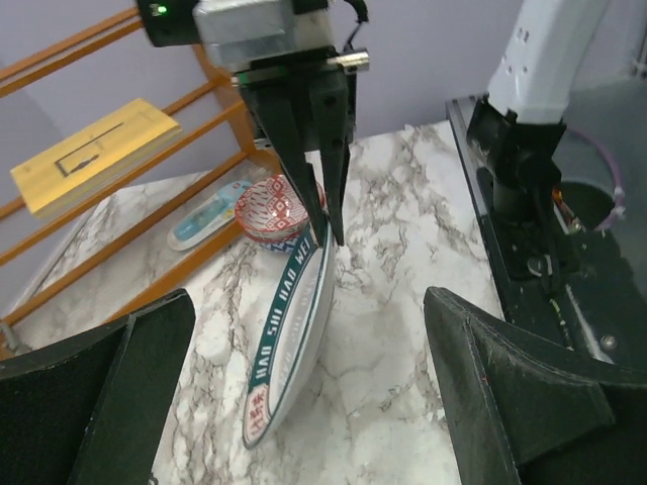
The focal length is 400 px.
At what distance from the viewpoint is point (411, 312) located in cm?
43.3

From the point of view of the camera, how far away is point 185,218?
0.639 meters

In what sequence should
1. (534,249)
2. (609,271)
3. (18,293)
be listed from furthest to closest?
(18,293), (534,249), (609,271)

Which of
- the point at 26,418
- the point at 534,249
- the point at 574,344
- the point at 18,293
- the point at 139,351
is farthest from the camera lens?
the point at 18,293

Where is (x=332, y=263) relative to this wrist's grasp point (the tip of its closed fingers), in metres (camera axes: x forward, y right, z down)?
(0.133, 0.011, -0.008)

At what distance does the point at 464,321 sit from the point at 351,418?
0.298 metres

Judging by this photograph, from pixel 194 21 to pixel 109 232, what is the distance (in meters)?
0.566

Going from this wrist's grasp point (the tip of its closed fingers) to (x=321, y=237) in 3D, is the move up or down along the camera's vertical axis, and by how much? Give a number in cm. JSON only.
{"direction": "up", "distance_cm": 2.6}

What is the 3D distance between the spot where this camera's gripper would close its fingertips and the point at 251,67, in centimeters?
14.3

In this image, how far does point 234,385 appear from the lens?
43.1cm

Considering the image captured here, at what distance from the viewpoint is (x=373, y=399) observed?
1.242ft

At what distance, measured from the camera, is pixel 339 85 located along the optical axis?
218mm

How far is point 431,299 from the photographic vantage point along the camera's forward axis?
0.143 metres

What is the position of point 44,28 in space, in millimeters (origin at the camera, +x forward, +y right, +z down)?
(655, -471, -365)

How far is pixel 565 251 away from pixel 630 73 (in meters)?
0.395

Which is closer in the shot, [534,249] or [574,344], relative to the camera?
[574,344]

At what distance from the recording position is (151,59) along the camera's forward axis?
2.145 feet

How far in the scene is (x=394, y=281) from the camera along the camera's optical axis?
1.536 ft

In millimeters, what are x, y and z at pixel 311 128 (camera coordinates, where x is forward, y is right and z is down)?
(244, -9, -73)

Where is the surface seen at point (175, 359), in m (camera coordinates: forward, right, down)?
(0.130, -0.050, 0.037)

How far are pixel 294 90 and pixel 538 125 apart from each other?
25.9 cm

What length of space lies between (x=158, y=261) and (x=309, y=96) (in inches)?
19.06

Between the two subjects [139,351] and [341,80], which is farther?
[341,80]

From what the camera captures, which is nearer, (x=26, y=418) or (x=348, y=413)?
(x=26, y=418)

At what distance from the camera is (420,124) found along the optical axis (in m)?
0.734

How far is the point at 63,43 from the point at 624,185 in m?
0.718

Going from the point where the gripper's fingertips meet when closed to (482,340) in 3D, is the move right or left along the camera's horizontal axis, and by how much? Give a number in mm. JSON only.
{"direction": "right", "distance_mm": 45}
